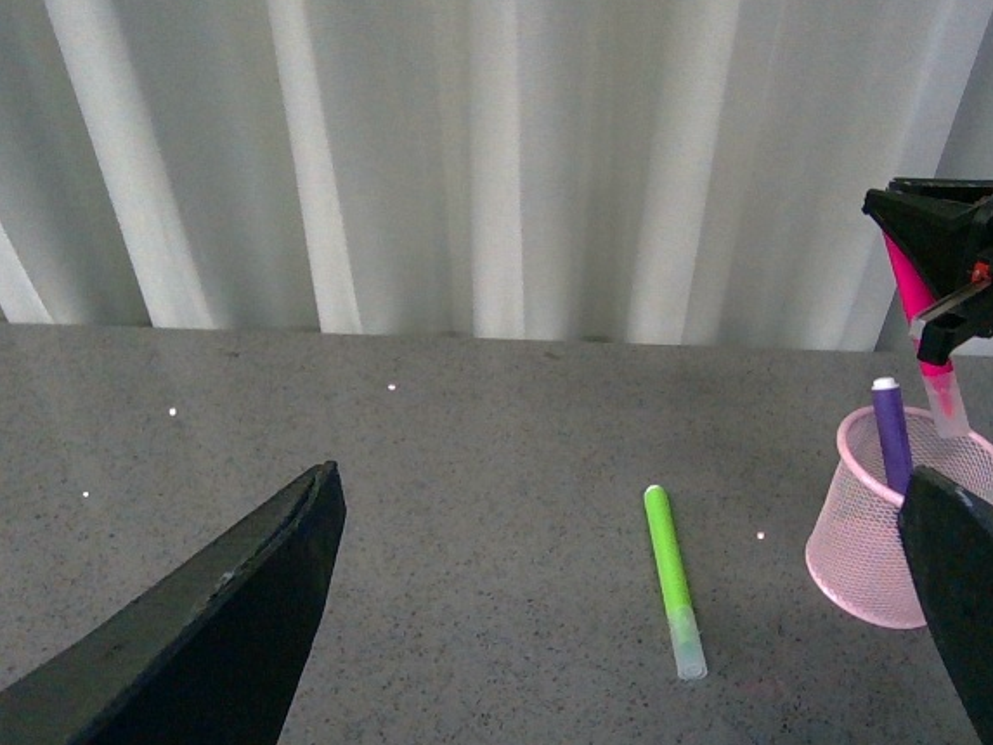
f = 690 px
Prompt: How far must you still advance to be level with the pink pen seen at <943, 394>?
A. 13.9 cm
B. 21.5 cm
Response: B.

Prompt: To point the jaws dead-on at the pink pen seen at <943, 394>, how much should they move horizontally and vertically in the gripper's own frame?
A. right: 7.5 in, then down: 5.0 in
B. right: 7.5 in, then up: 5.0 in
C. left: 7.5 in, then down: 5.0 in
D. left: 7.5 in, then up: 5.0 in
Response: A.

